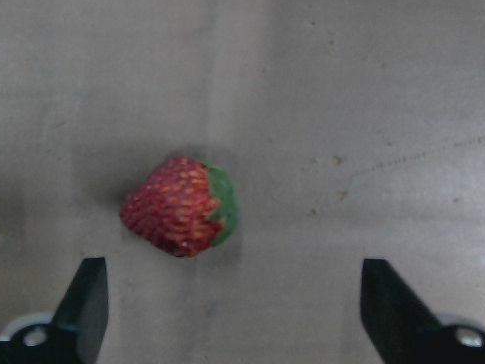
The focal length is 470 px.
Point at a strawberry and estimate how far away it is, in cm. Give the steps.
Position in the image: (182, 209)
Edge pixels: (152, 242), (223, 171)
Size in pixels = sqrt((223 - 152)**2 + (242 - 171)**2) = 100 px
Real size ~ 3.4 cm
Distance = focal length * real size / size in pixels = 470 * 3.4 / 100 = 16.0 cm
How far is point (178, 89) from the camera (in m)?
0.17
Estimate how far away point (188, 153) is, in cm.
17.1
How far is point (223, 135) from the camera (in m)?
0.17
